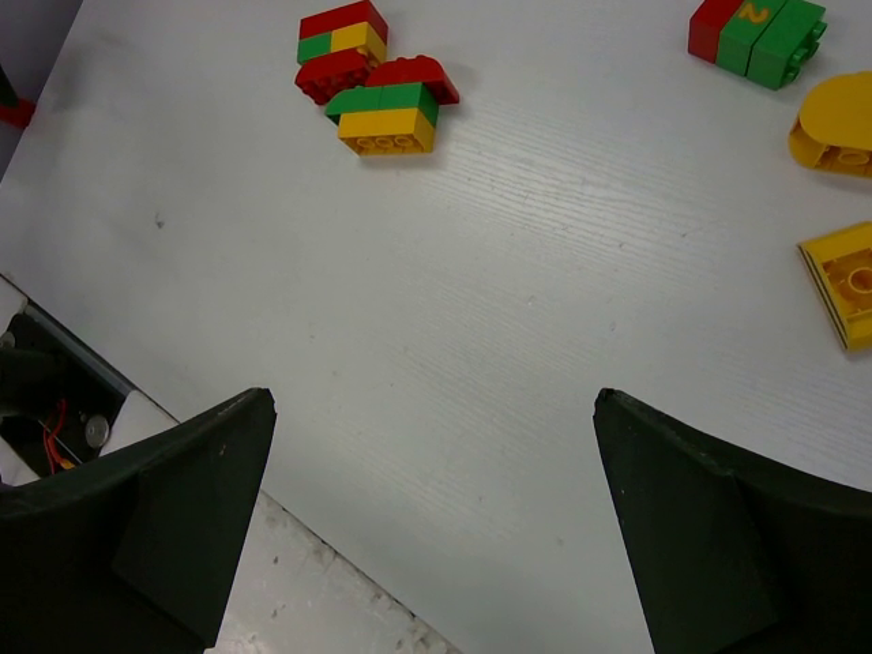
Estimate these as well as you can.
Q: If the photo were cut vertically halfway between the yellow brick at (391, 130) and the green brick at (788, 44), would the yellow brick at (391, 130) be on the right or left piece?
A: Left
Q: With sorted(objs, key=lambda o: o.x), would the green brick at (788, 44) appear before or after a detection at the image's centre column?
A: After
